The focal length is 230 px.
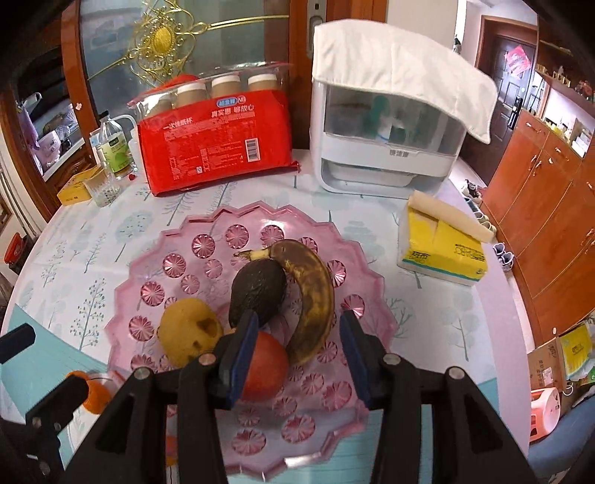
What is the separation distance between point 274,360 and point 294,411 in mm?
55

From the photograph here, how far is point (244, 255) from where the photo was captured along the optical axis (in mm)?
262

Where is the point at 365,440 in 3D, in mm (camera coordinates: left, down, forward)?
(-68, 186, 166)

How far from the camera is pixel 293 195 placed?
382mm

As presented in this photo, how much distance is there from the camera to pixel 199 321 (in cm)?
18.7

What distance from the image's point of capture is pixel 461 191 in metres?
1.718

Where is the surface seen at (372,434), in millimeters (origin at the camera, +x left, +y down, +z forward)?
(-76, 182, 170)

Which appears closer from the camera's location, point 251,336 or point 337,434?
point 251,336

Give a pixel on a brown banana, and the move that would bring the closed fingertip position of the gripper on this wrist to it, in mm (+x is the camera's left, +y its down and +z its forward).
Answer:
[316, 298], offset (-16, 2, 78)

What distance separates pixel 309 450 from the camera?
11.9cm

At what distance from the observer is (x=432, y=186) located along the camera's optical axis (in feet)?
1.164

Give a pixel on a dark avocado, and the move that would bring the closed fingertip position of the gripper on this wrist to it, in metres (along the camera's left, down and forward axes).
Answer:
(257, 290), offset (0.040, -0.003, 0.085)

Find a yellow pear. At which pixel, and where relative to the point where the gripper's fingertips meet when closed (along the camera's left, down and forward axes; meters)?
(190, 331), offset (0.094, 0.029, 0.043)

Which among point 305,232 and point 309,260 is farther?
point 305,232

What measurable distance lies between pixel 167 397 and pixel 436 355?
0.274 m

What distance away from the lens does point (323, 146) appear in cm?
30.8

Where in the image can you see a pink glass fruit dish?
(149,283)

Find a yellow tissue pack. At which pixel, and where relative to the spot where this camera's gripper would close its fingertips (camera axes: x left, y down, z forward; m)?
(443, 246), offset (-0.186, -0.049, 0.121)

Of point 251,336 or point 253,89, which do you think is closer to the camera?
point 251,336

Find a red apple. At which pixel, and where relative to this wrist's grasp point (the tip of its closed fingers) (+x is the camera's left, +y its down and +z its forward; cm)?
[266, 369], offset (2.6, 5.1, 3.0)

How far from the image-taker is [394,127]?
280 mm

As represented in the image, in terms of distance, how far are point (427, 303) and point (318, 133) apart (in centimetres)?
28.3

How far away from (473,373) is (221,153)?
1.675 ft
